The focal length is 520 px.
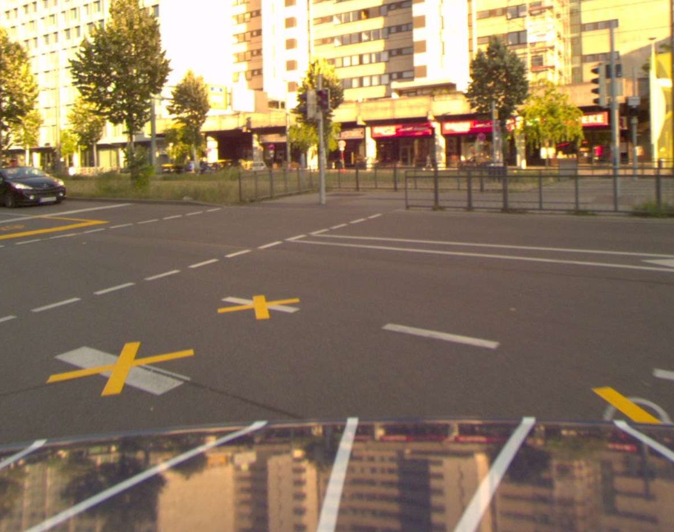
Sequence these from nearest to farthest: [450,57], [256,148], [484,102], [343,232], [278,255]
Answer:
[278,255] < [343,232] < [484,102] < [450,57] < [256,148]

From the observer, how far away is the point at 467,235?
9.41 m

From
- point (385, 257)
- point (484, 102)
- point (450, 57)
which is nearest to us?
point (385, 257)

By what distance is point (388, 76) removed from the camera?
59201 mm

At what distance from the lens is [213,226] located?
12.1 meters

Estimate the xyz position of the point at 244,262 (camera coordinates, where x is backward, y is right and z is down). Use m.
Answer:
(-8.21, -1.41, -0.09)

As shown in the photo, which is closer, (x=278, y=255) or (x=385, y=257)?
(x=385, y=257)

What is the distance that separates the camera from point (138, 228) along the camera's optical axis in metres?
12.3

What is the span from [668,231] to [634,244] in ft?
5.10

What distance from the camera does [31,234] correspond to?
12283 mm

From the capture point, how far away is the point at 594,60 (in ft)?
175

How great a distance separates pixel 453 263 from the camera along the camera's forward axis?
744 cm

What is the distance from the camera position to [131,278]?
764cm

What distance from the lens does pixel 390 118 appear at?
46.0 metres

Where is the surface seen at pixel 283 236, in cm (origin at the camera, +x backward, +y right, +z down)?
(-1032, -104, -62)

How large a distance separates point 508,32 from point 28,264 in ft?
175

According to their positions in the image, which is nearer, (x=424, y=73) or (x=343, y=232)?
(x=343, y=232)

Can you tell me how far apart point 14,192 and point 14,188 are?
0.46 feet

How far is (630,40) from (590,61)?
4306 mm

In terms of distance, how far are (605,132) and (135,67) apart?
163 ft

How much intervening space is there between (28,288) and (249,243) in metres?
3.56

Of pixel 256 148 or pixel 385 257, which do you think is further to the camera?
pixel 256 148

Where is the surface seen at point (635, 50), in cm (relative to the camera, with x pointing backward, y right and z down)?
(-5112, 3190, -2277)
